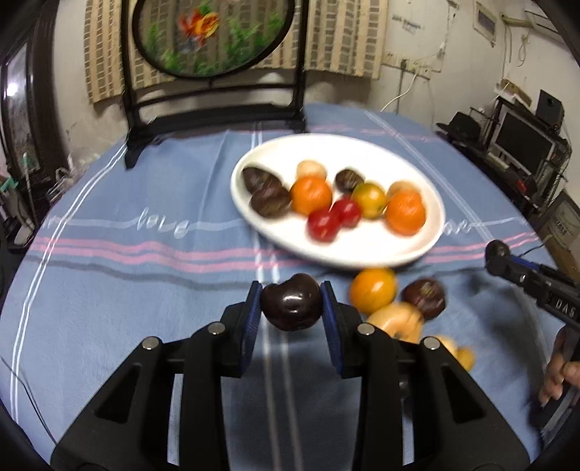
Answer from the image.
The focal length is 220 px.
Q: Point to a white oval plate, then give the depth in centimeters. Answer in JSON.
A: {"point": [275, 237], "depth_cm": 17.6}
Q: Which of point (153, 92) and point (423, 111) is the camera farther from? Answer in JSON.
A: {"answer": "point (423, 111)"}
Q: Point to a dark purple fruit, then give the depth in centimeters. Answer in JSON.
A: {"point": [291, 307], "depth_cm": 10.4}
